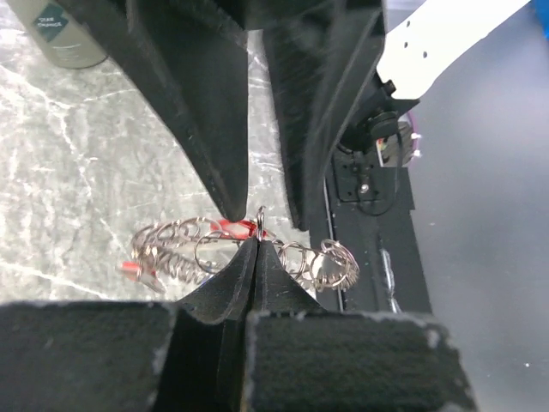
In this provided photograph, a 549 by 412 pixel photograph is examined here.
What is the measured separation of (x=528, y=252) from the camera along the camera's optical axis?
486 millimetres

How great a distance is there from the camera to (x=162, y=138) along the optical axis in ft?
1.51

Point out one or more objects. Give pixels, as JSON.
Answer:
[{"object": "red key", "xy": [229, 227]}]

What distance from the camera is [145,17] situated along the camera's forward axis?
0.08 metres

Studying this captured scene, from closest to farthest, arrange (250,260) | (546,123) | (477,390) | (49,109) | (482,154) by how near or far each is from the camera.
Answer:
(250,260) < (477,390) < (49,109) < (482,154) < (546,123)

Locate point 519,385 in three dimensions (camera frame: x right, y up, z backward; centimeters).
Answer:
(31.6, -22.8, -42.7)

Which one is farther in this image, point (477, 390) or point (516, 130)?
point (516, 130)

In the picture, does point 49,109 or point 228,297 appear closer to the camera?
point 228,297

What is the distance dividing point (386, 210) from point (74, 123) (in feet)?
1.45

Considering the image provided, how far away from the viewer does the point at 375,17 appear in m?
0.10

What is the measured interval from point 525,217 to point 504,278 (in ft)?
0.35

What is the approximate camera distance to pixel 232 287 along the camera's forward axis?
0.298ft

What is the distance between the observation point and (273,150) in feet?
1.57

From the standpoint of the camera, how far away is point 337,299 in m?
0.43

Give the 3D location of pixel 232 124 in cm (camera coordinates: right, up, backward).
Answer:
(-1.6, 3.3, -13.1)

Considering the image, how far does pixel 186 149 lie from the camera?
115mm

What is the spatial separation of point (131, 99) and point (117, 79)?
38mm

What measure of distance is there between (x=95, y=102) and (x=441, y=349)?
52.9 centimetres
